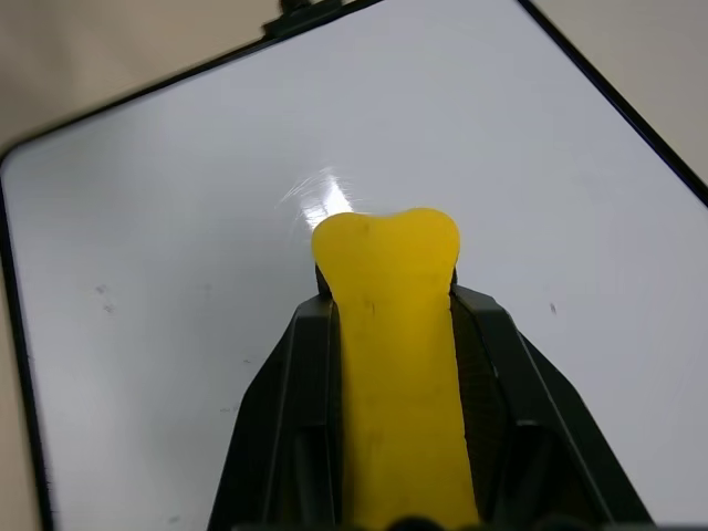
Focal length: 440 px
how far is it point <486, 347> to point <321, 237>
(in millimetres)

Roughly 46 millimetres

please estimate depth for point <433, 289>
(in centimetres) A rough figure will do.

Roughly 10 centimetres

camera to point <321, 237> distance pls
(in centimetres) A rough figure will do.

Roughly 10 centimetres

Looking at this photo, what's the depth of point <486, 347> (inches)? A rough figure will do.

Roughly 3 inches

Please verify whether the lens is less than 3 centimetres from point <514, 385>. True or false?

False

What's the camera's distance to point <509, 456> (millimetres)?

Roughly 64 millimetres

